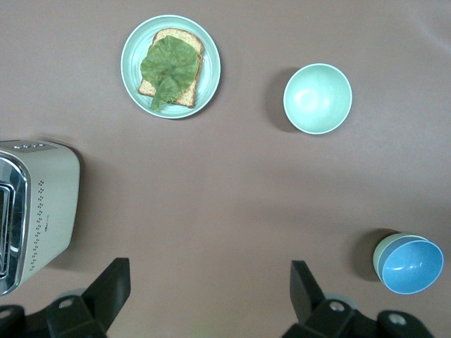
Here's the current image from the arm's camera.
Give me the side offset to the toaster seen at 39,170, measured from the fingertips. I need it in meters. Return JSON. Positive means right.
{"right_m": -0.305}
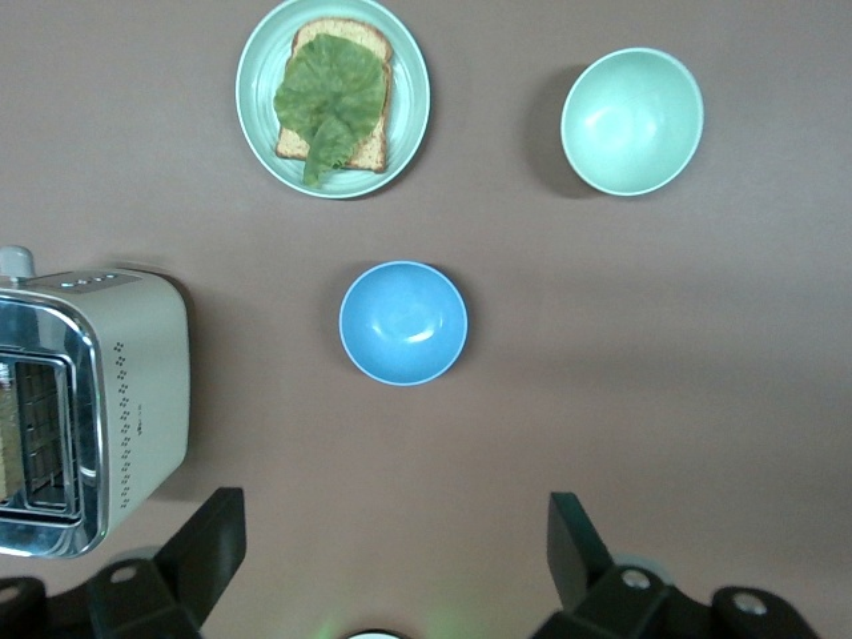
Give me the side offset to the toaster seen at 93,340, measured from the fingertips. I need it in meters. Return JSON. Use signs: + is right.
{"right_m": -0.274}
